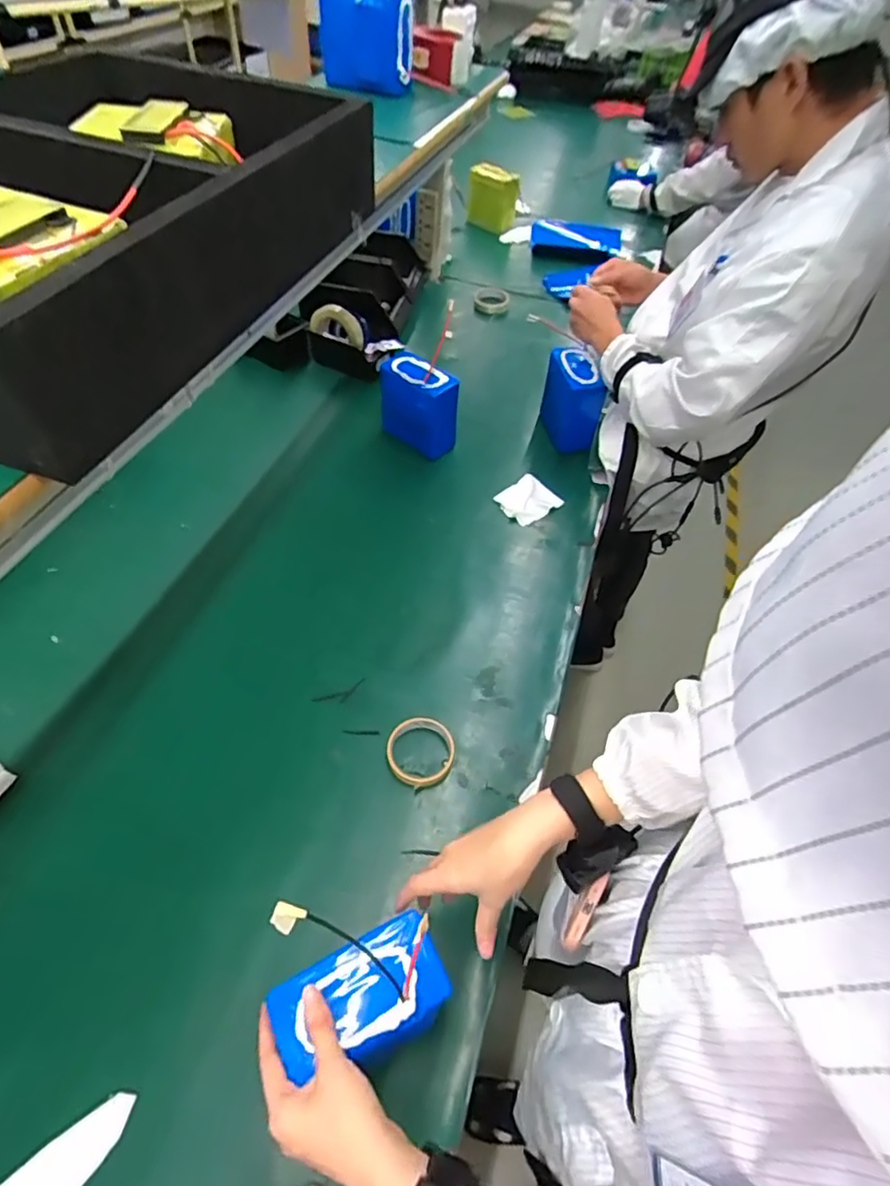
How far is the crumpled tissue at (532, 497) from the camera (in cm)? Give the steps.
Edges: (506, 517), (547, 488)
Actual span ≈ 9.4 cm
Span in pixels = √((547 - 506)² + (517 - 488)²) = 50 px
Focal length ≈ 580 px
Distance = focal length × actual span / span in pixels = 580 × 9.4 / 50 = 109.0 cm
